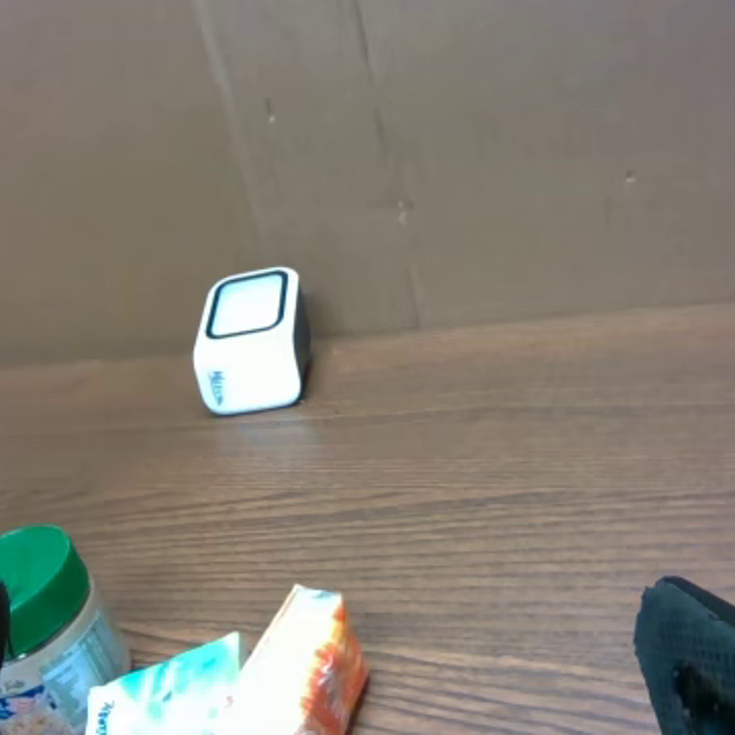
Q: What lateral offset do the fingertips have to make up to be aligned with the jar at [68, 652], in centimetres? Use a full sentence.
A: For the fingers to line up with the jar at [68, 652], the hand should shift 11.2cm to the left.
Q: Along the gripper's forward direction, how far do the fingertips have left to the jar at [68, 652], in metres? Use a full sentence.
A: The remaining forward travel before the fingers are even with the jar at [68, 652] is 0.133m.
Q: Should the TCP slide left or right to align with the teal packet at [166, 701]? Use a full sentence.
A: To grasp the teal packet at [166, 701], the jaws have to slide left.
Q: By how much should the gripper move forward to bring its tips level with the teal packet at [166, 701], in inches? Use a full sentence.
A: Moving straight along its axis, the tool tip reaches the level of the teal packet at [166, 701] after 4.8in.
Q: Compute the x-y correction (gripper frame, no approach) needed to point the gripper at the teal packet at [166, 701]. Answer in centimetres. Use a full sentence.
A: To line the gripper up with the teal packet at [166, 701] in its own frame, it should move 6.9cm to the left and 17.5cm down.
